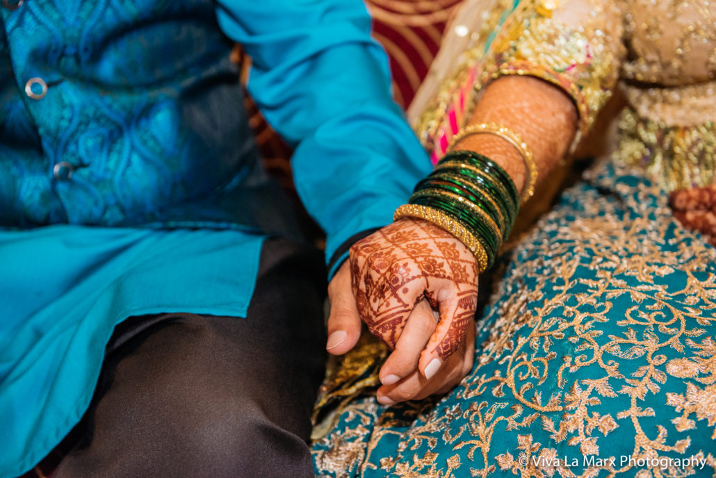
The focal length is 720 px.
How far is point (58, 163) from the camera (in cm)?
55.4
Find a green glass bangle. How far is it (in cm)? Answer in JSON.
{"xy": [477, 187], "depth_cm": 49.4}
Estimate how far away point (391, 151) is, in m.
0.597
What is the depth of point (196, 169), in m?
0.628
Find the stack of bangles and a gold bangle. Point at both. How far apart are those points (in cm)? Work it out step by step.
Stack of bangles: pixel (468, 201), depth ≈ 48.8 cm
Gold bangle: pixel (447, 227), depth ≈ 47.6 cm
Difference in the image plane ≈ 2.3 cm
Depth difference = 48.8 - 47.6 = 1.2 cm
Straight-line distance = √(difference in the image plane² + depth difference²) = √(2.3² + 1.2²) = 2.6 cm
